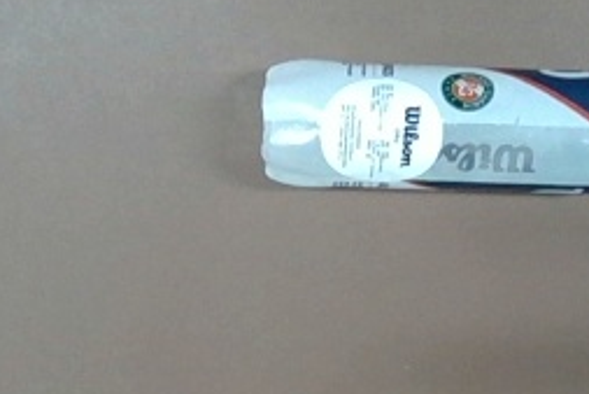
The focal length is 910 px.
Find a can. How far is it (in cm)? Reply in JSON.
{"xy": [350, 124], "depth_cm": 51.5}
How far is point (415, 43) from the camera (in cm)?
57.4
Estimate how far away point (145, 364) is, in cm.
62.5
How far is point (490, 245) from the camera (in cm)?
60.3
